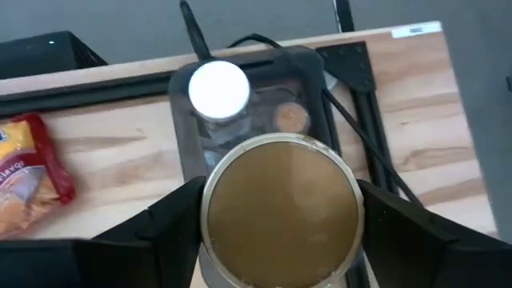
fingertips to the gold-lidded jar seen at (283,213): 16 mm
